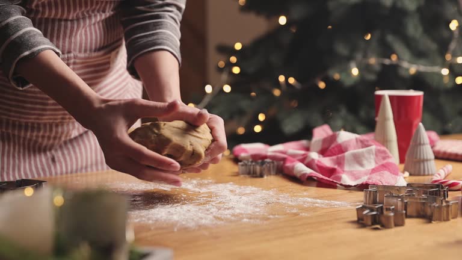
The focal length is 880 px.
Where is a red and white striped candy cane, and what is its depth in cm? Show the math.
Location: (446, 182)
Edge pixels: (437, 172), (461, 189)
Size in the image = sqrt((461 - 437)^2 + (189 - 172)^2) = 29 px
True size ≈ 5.4 cm
Distance = focal length * true size / size in the image = 880 * 5.4 / 29 = 163.9 cm
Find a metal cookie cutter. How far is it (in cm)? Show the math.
Location: (258, 168)
Edge pixels: (239, 168), (278, 167)
Size in the image = sqrt((278 - 239)^2 + (168 - 167)^2) = 39 px
True size ≈ 7.4 cm
Distance = focal length * true size / size in the image = 880 * 7.4 / 39 = 167.0 cm
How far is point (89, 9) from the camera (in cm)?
171.1
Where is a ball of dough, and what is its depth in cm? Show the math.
Location: (175, 140)
Edge pixels: (130, 132), (208, 146)
Size in the image = sqrt((208 - 130)^2 + (146 - 132)^2) = 79 px
True size ≈ 12.9 cm
Distance = focal length * true size / size in the image = 880 * 12.9 / 79 = 143.7 cm
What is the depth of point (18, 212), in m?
1.019
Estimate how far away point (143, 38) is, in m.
1.700
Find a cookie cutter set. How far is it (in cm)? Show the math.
Location: (405, 204)
Edge pixels: (356, 208), (457, 201)
Size in the image = sqrt((457 - 356)^2 + (208 - 201)^2) = 101 px
True size ≈ 15.4 cm
Distance = focal length * true size / size in the image = 880 * 15.4 / 101 = 134.2 cm
